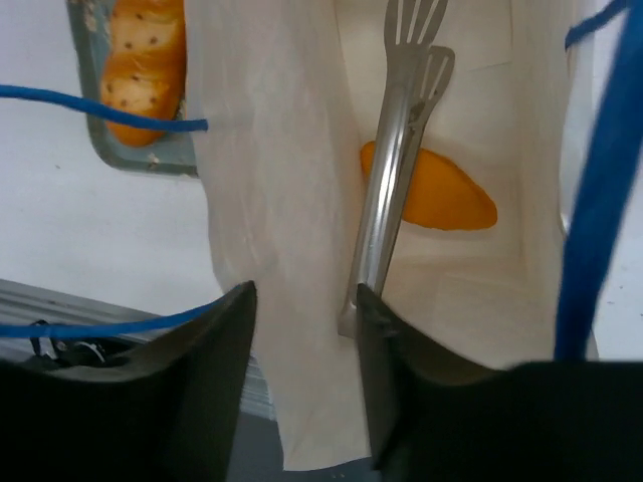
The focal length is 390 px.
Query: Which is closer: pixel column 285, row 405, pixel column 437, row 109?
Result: Pixel column 285, row 405.
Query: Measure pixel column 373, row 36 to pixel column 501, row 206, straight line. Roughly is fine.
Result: 205 mm.
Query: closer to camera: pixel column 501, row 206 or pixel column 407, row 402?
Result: Pixel column 407, row 402.
